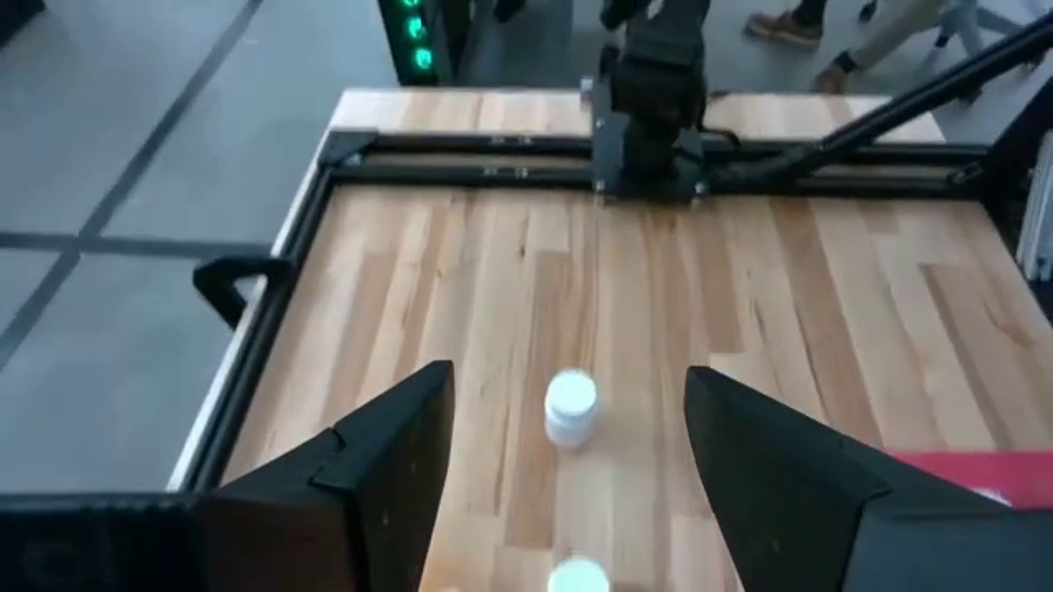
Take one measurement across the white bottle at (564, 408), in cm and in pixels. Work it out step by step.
Physical size ≈ 3.9 cm
Endpoints: (545, 408), (598, 408)
Apparent size = 598 - 545 = 53 px
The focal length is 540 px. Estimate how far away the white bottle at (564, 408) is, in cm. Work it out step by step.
Depth = focal length * physical size / apparent size = 540 * 3.9 / 53 = 39.7 cm
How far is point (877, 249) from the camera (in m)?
0.549
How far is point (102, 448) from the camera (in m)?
1.338
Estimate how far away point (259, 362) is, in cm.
48.7
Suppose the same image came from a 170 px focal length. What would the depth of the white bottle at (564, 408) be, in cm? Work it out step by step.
Depth = focal length * physical size / apparent size = 170 * 3.9 / 53 = 12.5 cm
